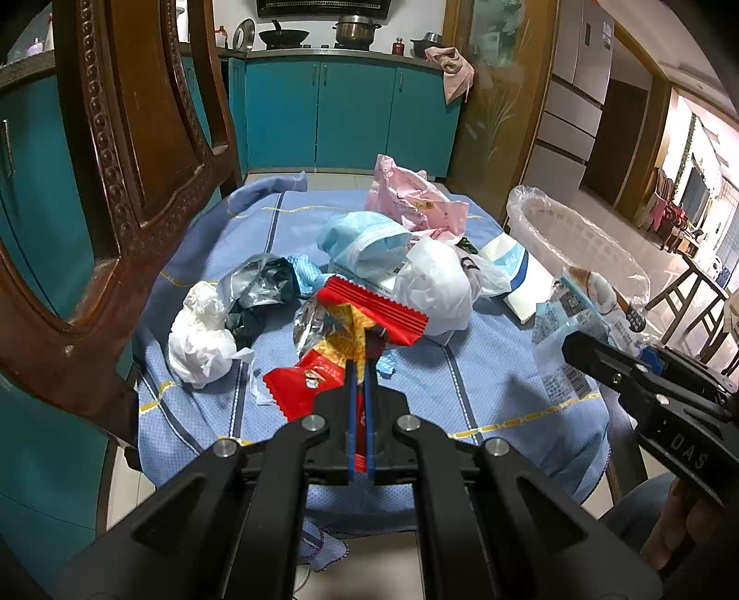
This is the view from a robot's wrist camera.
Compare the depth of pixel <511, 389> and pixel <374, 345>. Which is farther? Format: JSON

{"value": "pixel <511, 389>"}

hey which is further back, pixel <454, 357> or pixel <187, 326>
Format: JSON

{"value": "pixel <454, 357>"}

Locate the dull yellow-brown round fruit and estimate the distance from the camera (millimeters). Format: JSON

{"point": null, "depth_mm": null}

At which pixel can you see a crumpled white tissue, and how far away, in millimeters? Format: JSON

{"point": [201, 337], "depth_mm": 170}

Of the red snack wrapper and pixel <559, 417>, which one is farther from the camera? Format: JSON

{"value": "pixel <559, 417>"}

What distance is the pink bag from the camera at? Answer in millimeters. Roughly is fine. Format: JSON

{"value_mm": 299}

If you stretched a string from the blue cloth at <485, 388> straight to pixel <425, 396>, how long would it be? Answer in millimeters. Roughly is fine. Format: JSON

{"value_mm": 52}

